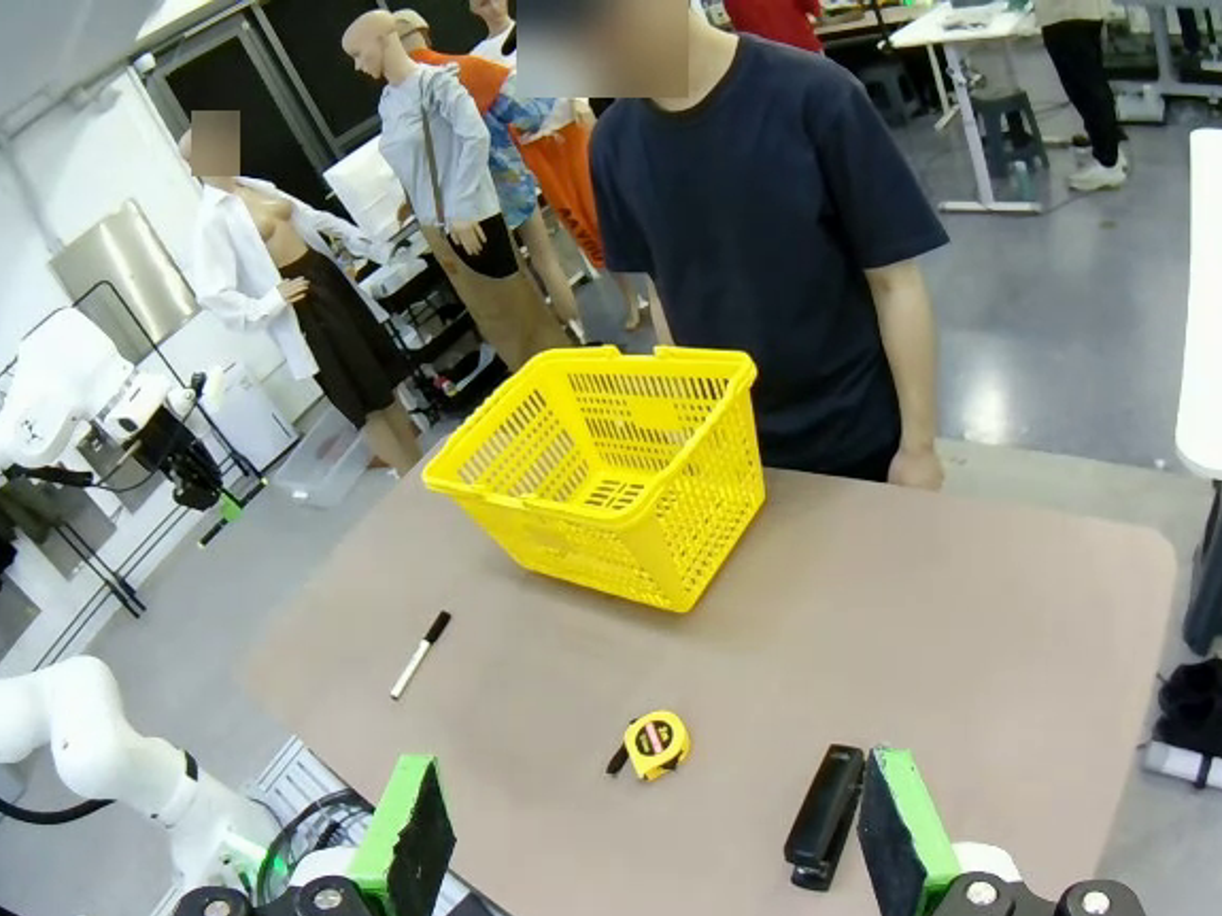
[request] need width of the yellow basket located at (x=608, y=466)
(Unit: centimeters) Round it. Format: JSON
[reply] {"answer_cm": 37}
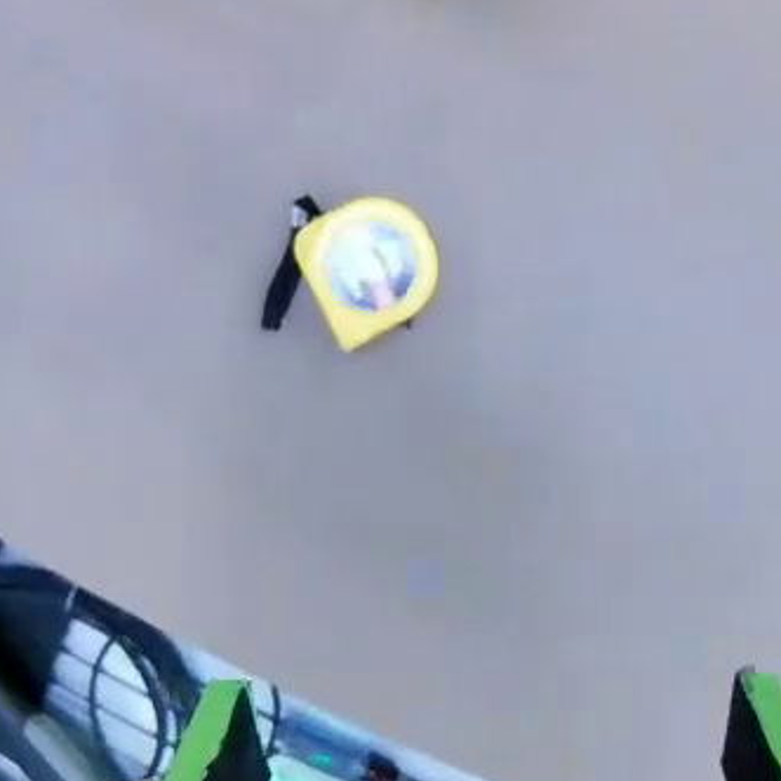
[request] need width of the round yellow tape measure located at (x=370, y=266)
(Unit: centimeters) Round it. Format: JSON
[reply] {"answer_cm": 6}
